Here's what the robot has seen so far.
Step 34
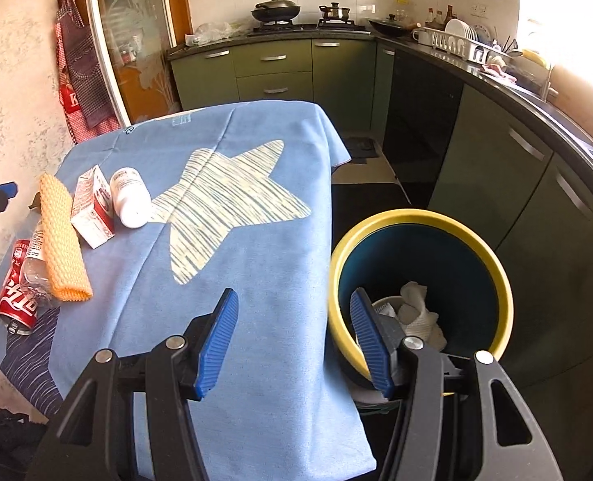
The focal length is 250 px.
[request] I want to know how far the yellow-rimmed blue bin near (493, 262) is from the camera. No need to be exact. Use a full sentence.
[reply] The estimated depth of the yellow-rimmed blue bin near (493, 262) from the camera is 0.25 metres.
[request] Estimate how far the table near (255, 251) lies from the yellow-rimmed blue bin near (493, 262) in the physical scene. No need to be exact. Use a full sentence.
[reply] distance from the yellow-rimmed blue bin near (493, 262) to the table near (255, 251) is roughly 0.29 metres
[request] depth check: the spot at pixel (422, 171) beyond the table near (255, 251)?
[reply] Yes
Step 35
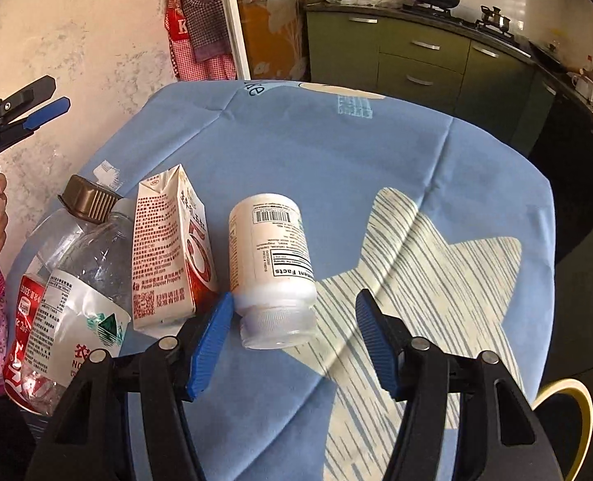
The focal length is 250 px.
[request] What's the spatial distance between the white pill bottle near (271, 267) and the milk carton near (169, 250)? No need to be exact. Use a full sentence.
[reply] From the white pill bottle near (271, 267) to the milk carton near (169, 250) it is 0.06 metres.
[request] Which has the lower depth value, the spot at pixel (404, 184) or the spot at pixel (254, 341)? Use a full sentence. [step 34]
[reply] Comparing how far the spot at pixel (404, 184) and the spot at pixel (254, 341) are from the camera, the nearer is the spot at pixel (254, 341).
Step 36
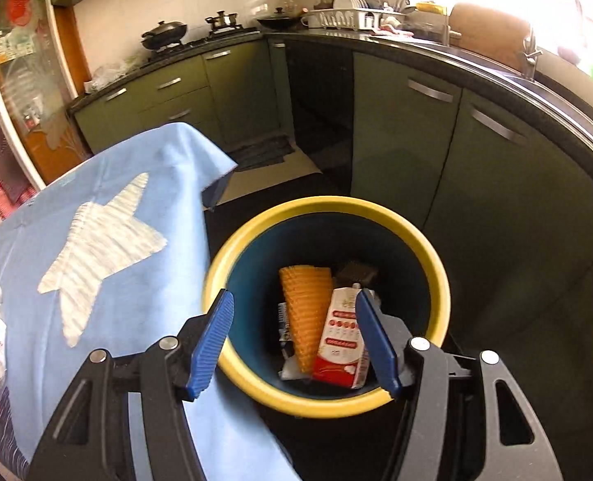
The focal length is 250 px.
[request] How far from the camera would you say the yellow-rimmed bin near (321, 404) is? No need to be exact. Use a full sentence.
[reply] In camera coordinates, the yellow-rimmed bin near (321, 404) has a depth of 0.16 metres.
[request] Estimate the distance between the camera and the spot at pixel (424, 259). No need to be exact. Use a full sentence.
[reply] In camera coordinates, the spot at pixel (424, 259) has a depth of 0.23 metres.
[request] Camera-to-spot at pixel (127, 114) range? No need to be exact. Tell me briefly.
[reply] The depth of the spot at pixel (127, 114) is 1.11 metres.
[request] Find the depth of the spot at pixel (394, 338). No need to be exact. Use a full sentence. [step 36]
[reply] From the lens, the spot at pixel (394, 338) is about 0.08 metres away.
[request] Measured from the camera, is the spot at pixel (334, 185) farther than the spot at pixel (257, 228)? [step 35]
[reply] Yes
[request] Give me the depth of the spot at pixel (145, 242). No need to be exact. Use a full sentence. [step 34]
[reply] The camera is separated from the spot at pixel (145, 242) by 0.24 metres.
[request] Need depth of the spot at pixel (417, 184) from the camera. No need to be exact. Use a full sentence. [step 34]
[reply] Relative to the camera, the spot at pixel (417, 184) sits at a depth of 1.05 metres.
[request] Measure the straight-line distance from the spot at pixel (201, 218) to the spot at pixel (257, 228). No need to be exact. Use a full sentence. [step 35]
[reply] Between the spot at pixel (201, 218) and the spot at pixel (257, 228), the distance is 0.06 metres.
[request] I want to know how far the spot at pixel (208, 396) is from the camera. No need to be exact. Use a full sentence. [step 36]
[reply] Looking through the camera, the spot at pixel (208, 396) is about 0.15 metres away.
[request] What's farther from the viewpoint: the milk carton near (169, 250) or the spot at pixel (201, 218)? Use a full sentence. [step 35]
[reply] Of the milk carton near (169, 250) and the spot at pixel (201, 218), the one farther from the camera is the spot at pixel (201, 218).
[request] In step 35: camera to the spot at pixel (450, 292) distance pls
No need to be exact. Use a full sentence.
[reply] The range from the camera to the spot at pixel (450, 292) is 0.15 metres.
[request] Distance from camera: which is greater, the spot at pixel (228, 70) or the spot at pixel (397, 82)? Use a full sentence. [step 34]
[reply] Comparing the spot at pixel (228, 70) with the spot at pixel (397, 82), the object at greater depth is the spot at pixel (228, 70).
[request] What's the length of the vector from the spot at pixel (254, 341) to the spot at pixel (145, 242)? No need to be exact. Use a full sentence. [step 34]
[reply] Taking depth into account, the spot at pixel (254, 341) and the spot at pixel (145, 242) are 0.16 metres apart.
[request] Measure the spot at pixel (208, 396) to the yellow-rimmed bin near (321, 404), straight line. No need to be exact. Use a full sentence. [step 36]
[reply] The spot at pixel (208, 396) and the yellow-rimmed bin near (321, 404) sit about 0.08 metres from each other.
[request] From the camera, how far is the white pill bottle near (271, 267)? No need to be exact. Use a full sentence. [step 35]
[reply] The depth of the white pill bottle near (271, 267) is 0.12 metres.
